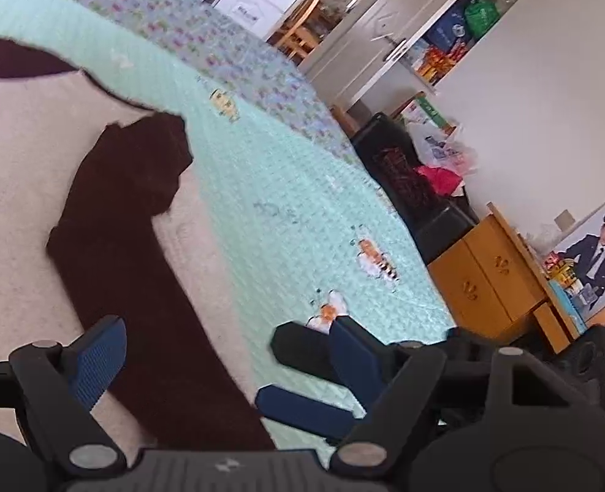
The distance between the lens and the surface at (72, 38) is 0.6 m.
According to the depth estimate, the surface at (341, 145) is 1.4 m from the camera.
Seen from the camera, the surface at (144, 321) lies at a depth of 0.4 m.
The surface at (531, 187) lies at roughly 2.1 m from the camera.
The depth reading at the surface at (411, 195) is 2.0 m.
